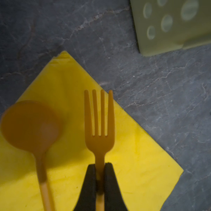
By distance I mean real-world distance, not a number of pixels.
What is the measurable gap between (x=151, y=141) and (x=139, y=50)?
93 mm

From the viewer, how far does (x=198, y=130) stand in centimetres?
16.8

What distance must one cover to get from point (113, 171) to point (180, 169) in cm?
13.0

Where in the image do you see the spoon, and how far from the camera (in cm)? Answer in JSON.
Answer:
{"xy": [30, 125], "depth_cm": 8.5}

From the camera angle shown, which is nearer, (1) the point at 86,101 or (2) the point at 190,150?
(1) the point at 86,101

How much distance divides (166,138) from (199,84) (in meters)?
0.074

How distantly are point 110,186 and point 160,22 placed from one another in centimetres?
10.5

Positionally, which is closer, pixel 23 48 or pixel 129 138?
pixel 23 48

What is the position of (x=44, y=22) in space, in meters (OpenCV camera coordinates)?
(-0.048, -0.061, 0.089)

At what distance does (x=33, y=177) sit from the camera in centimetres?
10.2

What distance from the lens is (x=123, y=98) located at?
12.3 centimetres

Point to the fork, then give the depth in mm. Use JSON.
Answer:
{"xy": [99, 143], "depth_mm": 89}

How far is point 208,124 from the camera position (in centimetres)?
17.3

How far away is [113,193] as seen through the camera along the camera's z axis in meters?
0.065

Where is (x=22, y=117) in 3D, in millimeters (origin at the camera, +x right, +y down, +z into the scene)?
(-60, 8, 81)

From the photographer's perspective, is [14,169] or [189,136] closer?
[14,169]

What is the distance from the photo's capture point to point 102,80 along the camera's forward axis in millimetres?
113

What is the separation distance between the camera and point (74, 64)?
98 millimetres

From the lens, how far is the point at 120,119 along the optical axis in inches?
4.82
